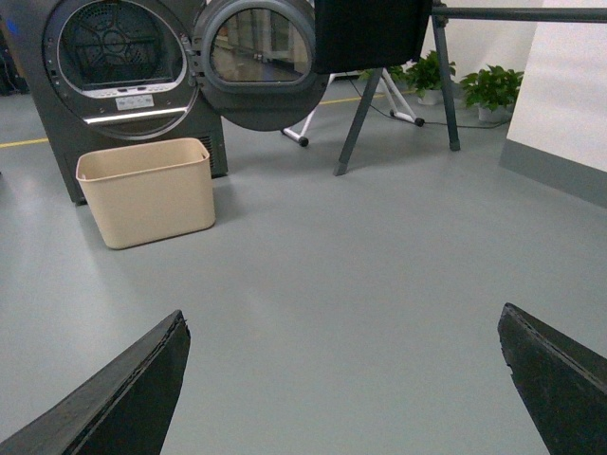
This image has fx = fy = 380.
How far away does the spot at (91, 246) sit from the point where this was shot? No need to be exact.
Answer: 46 inches
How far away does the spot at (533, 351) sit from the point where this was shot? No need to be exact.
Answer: 3 inches
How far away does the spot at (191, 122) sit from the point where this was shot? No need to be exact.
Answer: 55 inches
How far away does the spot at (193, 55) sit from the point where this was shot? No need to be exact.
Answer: 51 inches
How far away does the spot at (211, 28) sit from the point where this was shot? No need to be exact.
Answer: 50 inches
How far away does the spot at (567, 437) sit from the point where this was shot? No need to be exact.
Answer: 3 inches
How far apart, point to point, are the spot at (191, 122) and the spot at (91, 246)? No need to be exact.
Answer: 22 inches
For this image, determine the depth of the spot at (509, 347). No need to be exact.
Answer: 4 inches
